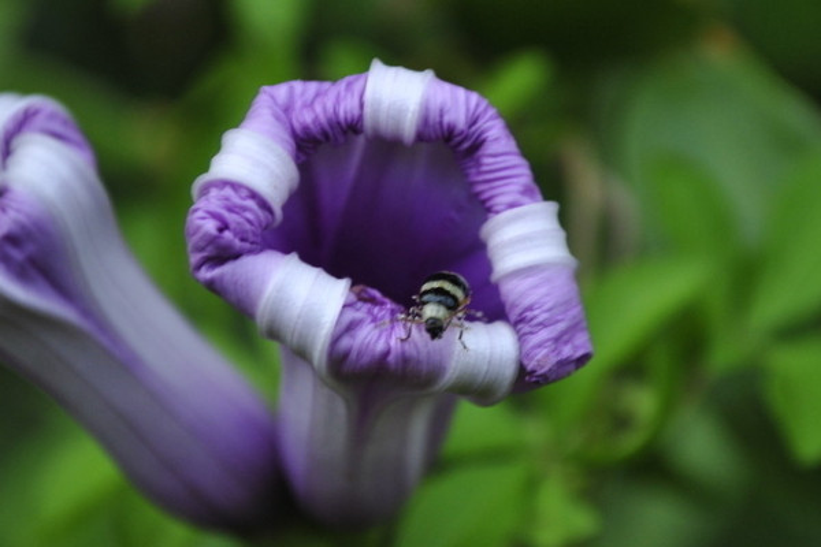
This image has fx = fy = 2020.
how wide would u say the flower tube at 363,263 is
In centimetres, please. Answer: I'd estimate 2.9 cm.
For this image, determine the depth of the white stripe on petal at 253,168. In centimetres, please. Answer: Looks like 16.6 cm.
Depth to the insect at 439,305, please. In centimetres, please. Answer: 16.1 cm.
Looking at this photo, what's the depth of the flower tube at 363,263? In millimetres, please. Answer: It's roughly 180 mm from the lens.
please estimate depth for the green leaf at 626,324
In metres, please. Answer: Approximately 0.220 m.
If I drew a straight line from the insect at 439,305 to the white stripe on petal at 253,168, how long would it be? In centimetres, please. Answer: ~2.0 cm
